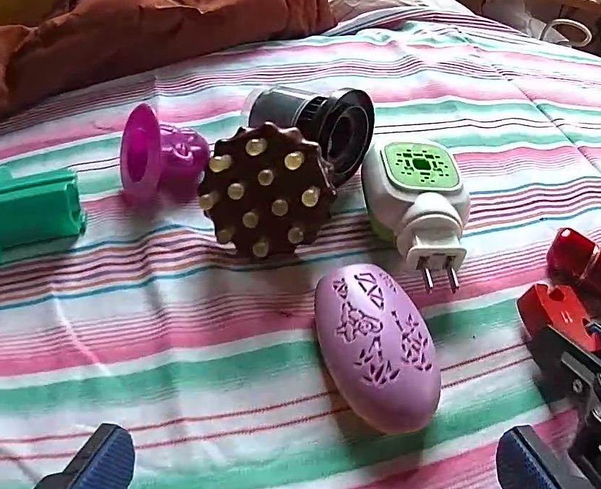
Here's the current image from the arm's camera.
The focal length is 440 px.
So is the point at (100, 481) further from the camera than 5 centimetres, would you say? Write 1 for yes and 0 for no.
1

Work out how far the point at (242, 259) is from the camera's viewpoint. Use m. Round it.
0.22 metres.

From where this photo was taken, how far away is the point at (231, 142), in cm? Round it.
20 centimetres.

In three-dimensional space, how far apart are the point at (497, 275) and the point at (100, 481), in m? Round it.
0.21 metres.

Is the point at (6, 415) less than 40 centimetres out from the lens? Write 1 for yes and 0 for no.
1

